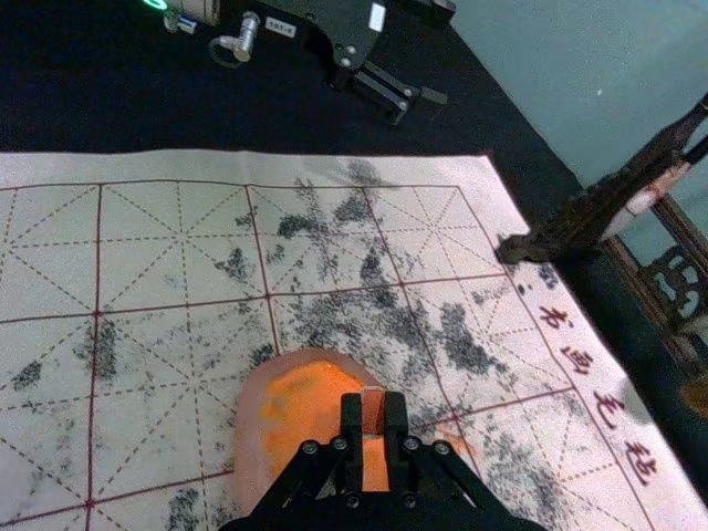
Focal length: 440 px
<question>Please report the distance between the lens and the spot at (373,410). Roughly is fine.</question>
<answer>0.16 m from the camera.</answer>
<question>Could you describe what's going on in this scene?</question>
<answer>A black gripper reaches over a white sheet printed with a dark red grid, holding a small orange-brown piece above a bright orange patch with a pinkish rim. Grey smudges are scattered over the sheet, which lies on a dark surface. Other robot hardware is at the top, and a dark brush-like object is at the right near a pale blue-green area.</answer>
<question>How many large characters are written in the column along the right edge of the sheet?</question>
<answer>Four characters.</answer>
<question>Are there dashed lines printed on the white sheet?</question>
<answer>Yes, dashed lines cross the squares of the printed grid.</answer>
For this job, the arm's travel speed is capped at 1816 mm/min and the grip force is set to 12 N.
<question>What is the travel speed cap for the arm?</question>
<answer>1816 mm/min</answer>
